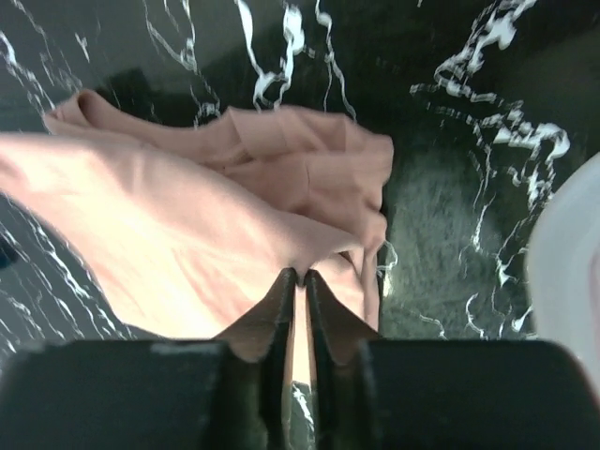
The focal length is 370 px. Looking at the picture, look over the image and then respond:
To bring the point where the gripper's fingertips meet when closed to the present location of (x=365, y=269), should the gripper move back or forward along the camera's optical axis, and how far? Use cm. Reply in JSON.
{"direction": "forward", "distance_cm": 7.7}

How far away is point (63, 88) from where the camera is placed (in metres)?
0.277

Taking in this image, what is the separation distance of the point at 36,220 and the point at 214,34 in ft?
0.985

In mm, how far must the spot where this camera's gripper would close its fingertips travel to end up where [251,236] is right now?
57

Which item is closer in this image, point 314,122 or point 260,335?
point 260,335

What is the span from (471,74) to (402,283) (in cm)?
12.8

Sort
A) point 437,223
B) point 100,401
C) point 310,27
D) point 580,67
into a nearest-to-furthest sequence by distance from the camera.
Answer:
1. point 100,401
2. point 580,67
3. point 310,27
4. point 437,223

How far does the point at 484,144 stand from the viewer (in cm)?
18.2

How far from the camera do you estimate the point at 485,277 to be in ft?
0.700

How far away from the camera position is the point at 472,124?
0.589 feet

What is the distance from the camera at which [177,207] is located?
0.212 metres

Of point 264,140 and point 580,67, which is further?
point 264,140

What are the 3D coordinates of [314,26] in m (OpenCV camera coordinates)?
(0.006, -0.104, 0.188)

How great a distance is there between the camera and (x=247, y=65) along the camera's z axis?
0.211 metres

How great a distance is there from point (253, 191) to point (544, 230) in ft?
0.546

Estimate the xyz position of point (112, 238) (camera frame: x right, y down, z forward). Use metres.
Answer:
(-0.145, 0.007, 0.275)

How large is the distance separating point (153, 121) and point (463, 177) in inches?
8.15

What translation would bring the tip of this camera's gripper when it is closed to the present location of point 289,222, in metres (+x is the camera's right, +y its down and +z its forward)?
(-0.006, -0.023, 0.041)

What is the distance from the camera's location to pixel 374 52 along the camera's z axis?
182 mm

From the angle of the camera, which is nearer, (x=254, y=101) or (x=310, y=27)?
(x=310, y=27)

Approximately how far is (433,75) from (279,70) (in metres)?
0.083

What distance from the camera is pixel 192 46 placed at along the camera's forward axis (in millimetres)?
220

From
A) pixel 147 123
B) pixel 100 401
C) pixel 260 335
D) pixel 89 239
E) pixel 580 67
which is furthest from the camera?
pixel 89 239

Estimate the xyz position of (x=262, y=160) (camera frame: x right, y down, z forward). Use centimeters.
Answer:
(-2.5, -4.2, 22.4)

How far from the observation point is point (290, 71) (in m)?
0.204

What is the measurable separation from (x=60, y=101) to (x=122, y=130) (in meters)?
0.079

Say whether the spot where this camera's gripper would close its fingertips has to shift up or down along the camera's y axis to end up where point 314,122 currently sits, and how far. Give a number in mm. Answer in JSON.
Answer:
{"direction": "up", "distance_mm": 79}
